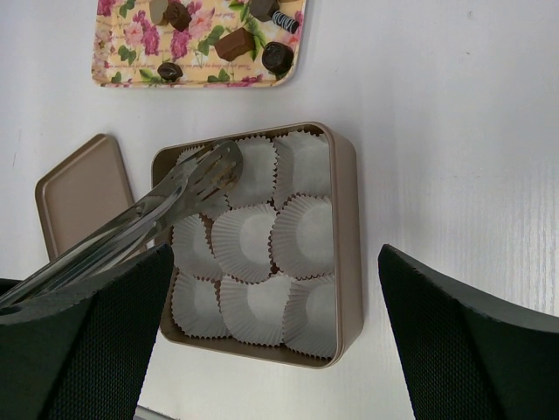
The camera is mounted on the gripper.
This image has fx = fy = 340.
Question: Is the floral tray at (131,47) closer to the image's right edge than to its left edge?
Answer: no

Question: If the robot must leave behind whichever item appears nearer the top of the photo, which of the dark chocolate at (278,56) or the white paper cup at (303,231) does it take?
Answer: the white paper cup

